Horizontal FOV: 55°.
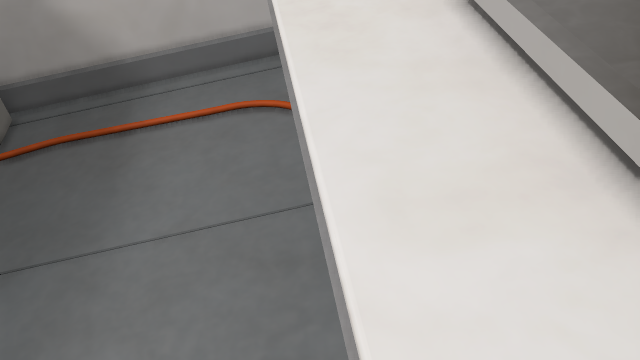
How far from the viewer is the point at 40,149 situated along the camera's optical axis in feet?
8.26

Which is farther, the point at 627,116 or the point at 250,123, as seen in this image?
the point at 250,123

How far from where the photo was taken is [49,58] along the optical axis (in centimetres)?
275.2

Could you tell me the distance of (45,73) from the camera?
2.79m

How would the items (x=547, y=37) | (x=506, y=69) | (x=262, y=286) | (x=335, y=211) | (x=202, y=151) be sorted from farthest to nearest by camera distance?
1. (x=202, y=151)
2. (x=262, y=286)
3. (x=506, y=69)
4. (x=547, y=37)
5. (x=335, y=211)

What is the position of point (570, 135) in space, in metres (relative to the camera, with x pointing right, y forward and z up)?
(0.303, 0.736, 0.054)

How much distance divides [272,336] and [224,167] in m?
0.81

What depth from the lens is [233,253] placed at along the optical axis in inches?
72.21

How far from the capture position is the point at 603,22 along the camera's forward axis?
0.89 meters

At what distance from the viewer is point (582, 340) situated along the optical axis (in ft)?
1.69

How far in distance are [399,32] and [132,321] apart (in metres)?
1.12

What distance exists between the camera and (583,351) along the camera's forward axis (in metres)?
0.51

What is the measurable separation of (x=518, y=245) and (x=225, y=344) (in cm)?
111.6

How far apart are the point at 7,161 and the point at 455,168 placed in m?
2.27

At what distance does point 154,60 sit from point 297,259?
1.45 m

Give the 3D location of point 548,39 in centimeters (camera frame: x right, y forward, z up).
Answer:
(29.3, 78.0, 18.0)

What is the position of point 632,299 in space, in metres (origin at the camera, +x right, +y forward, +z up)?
(0.276, 0.538, -0.106)

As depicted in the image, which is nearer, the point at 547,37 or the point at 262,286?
the point at 547,37

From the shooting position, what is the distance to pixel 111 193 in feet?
7.17

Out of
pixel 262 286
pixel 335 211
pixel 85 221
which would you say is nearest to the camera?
pixel 335 211

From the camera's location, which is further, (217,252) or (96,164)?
(96,164)

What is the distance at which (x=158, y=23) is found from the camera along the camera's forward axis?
8.964ft

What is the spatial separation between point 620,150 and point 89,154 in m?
2.14
